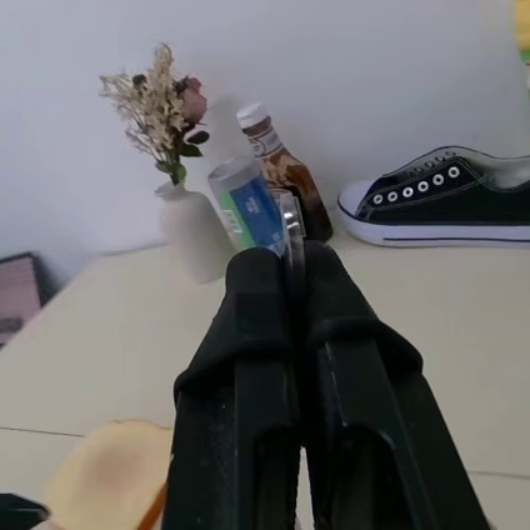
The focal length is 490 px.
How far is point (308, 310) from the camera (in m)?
0.074
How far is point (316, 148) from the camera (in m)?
0.664
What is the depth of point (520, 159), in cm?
45.7
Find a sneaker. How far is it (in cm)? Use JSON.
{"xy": [458, 195], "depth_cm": 48.7}
